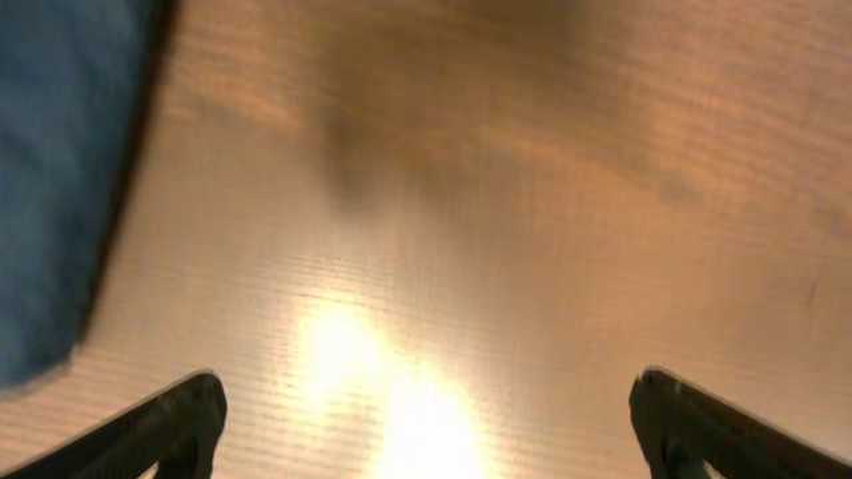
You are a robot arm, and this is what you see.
lateral delta fingertips to the navy garment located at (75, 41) left by 4.9 inches
Should the arm shift up or down, in the image from its camera, to be aimed at the navy garment? up
Question for the scene: gripper goes 7 inches ahead in its facing direction — is the navy garment still beyond it? Answer yes or no. no
